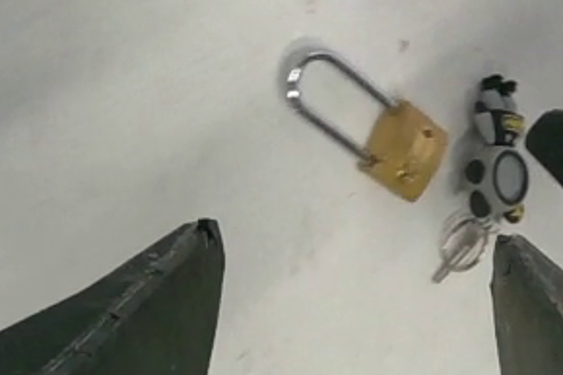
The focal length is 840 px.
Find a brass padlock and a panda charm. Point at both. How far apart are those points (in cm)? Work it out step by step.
Brass padlock: at (400, 154), depth ≈ 29.5 cm
Panda charm: at (492, 173), depth ≈ 32.3 cm
Offset across the image ≈ 3.6 cm
Depth offset = 32.3 − 29.5 = 2.8 cm
Straight-line distance = √(offset across the image² + depth offset²) = √(3.6² + 2.8²) = 4.6 cm
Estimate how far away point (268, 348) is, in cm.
27.8
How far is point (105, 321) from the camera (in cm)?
9.8
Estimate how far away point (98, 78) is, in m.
0.228
